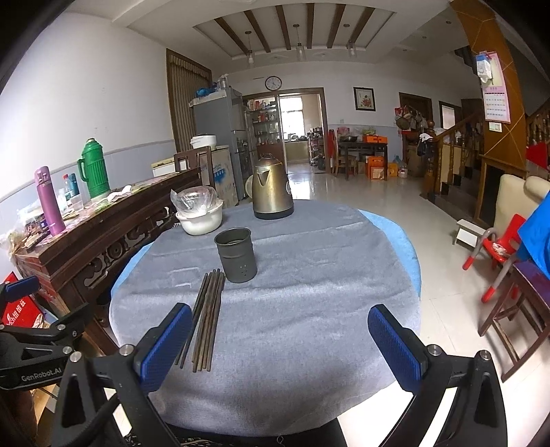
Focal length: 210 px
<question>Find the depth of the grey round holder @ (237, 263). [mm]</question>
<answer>436 millimetres from the camera.</answer>
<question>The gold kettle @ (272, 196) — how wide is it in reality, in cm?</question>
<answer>It measures about 13.9 centimetres.</answer>
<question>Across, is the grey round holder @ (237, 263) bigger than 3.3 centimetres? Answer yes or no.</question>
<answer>yes</answer>
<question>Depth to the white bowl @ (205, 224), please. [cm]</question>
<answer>69.9 centimetres from the camera.</answer>
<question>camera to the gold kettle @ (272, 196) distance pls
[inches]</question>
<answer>The camera is 28.9 inches from the gold kettle @ (272, 196).</answer>
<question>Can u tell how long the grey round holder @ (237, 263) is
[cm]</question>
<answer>Maybe 12.5 centimetres.</answer>
